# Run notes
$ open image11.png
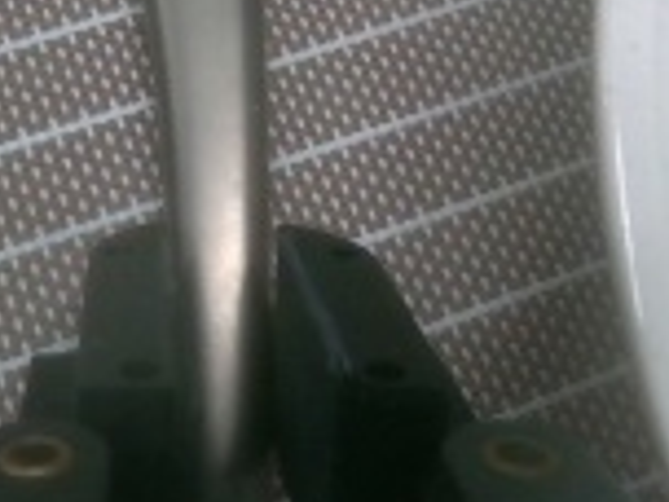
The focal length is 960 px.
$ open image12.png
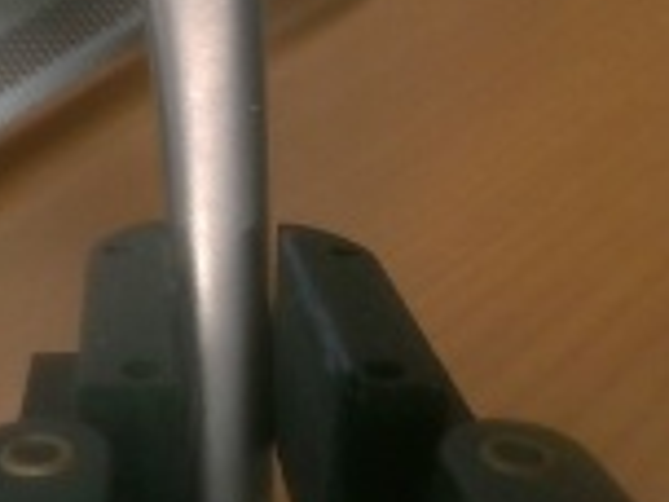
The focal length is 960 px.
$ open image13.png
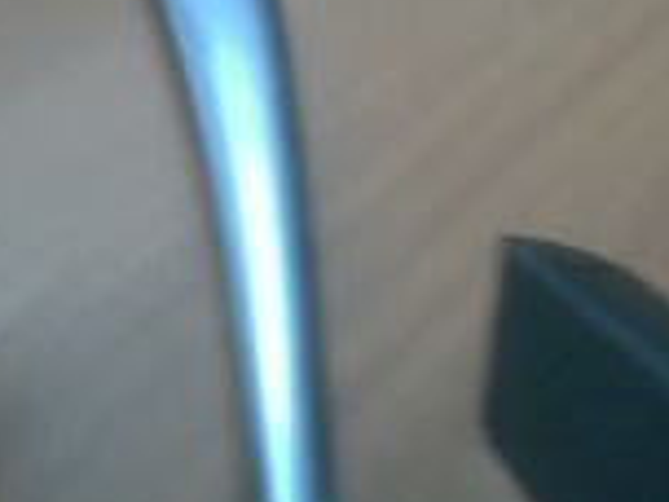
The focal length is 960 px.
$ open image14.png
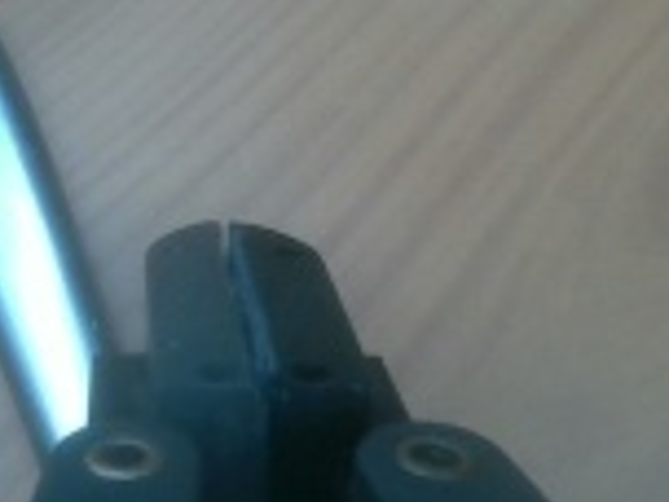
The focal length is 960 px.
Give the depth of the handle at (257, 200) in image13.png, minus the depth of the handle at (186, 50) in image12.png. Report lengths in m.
0.039
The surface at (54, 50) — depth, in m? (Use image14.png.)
0.122
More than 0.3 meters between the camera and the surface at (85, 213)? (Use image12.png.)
No.
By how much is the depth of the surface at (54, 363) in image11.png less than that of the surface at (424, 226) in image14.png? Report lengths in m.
0.036
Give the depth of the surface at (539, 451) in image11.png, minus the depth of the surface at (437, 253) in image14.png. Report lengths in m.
-0.053
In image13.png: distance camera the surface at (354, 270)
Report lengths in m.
0.138
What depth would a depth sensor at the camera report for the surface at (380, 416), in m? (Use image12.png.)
0.076
